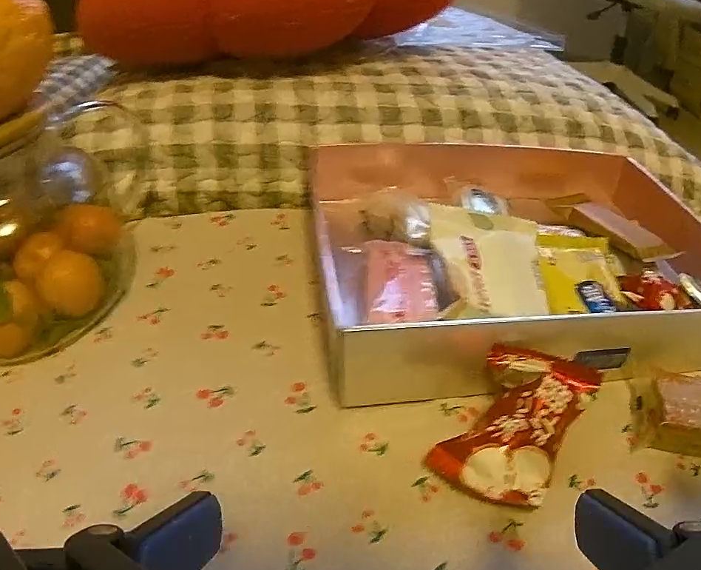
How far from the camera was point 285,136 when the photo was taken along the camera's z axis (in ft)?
1.27

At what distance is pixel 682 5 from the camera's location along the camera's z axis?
1.41 metres

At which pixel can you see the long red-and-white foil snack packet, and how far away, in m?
(509, 430), 0.207 m

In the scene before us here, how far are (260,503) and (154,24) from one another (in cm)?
35.1

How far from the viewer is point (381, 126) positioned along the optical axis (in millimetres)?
396

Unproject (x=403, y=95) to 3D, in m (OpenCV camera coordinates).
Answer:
(0.039, -0.149, 0.412)

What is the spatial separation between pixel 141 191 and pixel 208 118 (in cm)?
7.0

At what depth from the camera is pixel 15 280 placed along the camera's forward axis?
0.885 feet

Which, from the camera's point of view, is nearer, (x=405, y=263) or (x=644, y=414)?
(x=644, y=414)

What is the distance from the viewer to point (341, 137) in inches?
15.41

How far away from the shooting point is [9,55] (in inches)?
8.27

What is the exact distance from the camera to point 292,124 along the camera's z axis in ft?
1.27

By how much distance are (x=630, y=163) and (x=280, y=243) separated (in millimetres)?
277

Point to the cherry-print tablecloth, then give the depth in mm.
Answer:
(225, 426), 239 mm

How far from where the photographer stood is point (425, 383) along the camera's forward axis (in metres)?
0.24

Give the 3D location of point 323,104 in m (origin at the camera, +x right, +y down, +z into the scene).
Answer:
(-0.022, -0.135, 0.397)

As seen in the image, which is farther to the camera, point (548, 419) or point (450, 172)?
point (450, 172)

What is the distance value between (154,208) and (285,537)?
0.27m

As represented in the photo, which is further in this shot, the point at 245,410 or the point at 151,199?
the point at 151,199
